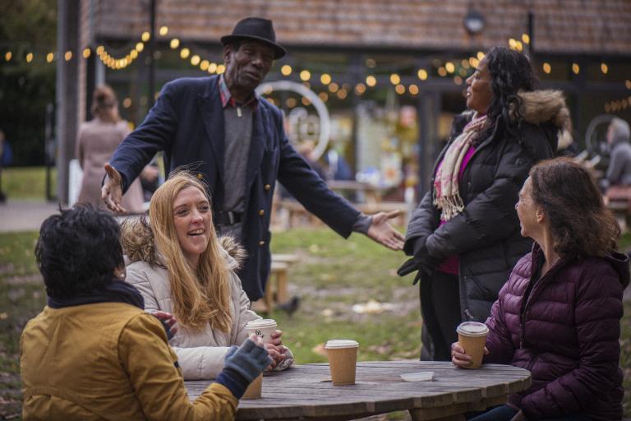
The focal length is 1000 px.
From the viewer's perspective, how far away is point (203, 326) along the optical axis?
3.70 metres

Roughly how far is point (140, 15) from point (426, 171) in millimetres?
6687

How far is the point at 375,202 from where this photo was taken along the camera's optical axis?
1983 centimetres

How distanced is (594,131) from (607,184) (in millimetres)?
5836

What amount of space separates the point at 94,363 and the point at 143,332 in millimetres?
163

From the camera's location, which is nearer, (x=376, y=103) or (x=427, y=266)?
(x=427, y=266)

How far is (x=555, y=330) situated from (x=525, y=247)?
116cm

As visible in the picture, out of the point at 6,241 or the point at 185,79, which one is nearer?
the point at 185,79

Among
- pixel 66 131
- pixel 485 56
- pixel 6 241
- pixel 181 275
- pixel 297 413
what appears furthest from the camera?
pixel 66 131

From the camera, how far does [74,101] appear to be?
807 inches

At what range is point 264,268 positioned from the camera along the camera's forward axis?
547 cm

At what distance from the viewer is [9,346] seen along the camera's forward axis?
794 centimetres

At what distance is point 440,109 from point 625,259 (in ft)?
57.7

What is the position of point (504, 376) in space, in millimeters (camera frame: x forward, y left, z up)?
(3418, -650, -568)

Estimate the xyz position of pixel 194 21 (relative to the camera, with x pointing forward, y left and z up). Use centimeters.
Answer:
(1967, 239, 372)

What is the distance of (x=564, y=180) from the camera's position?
3768mm

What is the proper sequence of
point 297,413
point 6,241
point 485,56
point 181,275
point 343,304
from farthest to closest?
point 6,241
point 343,304
point 485,56
point 181,275
point 297,413

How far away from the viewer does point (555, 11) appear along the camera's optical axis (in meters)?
21.3

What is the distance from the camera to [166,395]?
2.88 metres

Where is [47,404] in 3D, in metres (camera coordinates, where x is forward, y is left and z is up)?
(2.92, 0.79, -0.57)

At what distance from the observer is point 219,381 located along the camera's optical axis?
3.04m

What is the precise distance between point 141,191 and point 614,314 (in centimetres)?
786

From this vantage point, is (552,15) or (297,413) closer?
(297,413)
